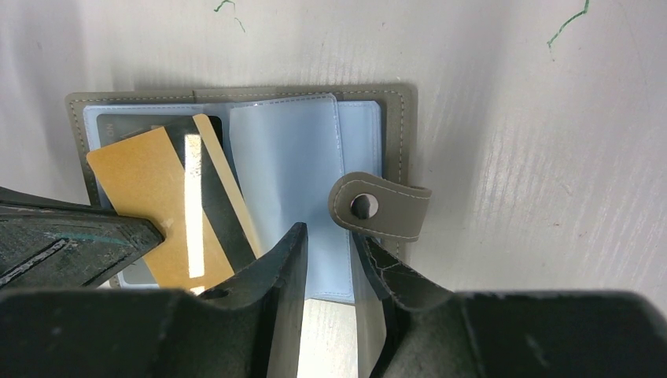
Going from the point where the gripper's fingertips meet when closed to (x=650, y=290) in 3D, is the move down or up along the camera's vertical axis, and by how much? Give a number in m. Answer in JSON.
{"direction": "down", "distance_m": 0.021}

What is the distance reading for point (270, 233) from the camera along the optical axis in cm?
16.1

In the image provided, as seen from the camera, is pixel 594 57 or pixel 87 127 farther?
pixel 87 127

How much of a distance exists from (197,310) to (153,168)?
0.420 feet

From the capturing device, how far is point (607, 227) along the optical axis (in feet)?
0.411

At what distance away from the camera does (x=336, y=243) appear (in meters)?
0.155

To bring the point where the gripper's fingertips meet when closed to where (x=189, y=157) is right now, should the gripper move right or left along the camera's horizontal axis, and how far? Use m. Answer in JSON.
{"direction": "left", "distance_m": 0.060}

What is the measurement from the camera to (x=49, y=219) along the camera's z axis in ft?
0.456

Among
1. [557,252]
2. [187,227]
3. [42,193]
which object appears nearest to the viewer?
[557,252]

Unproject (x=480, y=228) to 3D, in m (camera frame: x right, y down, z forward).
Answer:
(0.062, 0.016, 0.140)

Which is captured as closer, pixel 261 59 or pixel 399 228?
pixel 399 228

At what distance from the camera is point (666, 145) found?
113 millimetres

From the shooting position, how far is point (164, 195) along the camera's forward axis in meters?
0.151

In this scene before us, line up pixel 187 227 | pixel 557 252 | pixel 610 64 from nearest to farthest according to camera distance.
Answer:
pixel 610 64 < pixel 557 252 < pixel 187 227

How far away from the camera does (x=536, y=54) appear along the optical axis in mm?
118

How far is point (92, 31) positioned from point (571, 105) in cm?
22.5

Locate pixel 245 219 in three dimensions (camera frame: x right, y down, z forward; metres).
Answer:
(-0.040, 0.013, 0.158)

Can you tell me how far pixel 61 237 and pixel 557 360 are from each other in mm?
174

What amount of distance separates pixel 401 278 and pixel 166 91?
153 mm

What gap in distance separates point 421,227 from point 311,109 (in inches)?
2.55

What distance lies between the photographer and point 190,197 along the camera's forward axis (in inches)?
5.98

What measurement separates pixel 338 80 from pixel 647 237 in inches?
5.11

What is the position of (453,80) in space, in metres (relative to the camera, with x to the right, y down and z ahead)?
(0.046, -0.042, 0.129)

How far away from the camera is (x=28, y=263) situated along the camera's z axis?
139 millimetres

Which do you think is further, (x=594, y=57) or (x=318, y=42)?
(x=318, y=42)

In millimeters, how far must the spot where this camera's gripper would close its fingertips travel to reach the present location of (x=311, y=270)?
27

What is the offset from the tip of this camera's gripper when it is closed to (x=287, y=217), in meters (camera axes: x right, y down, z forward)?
(-0.019, -0.004, 0.007)
